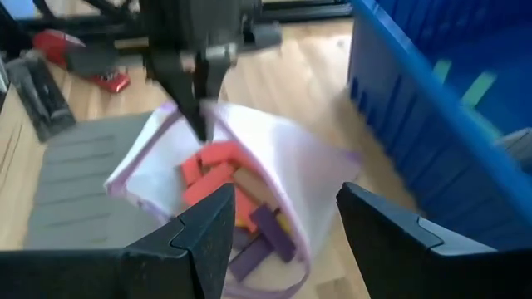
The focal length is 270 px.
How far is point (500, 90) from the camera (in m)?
0.451
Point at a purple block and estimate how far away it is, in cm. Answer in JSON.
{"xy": [263, 216], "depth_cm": 32.4}
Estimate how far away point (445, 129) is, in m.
0.265
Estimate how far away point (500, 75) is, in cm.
46.2
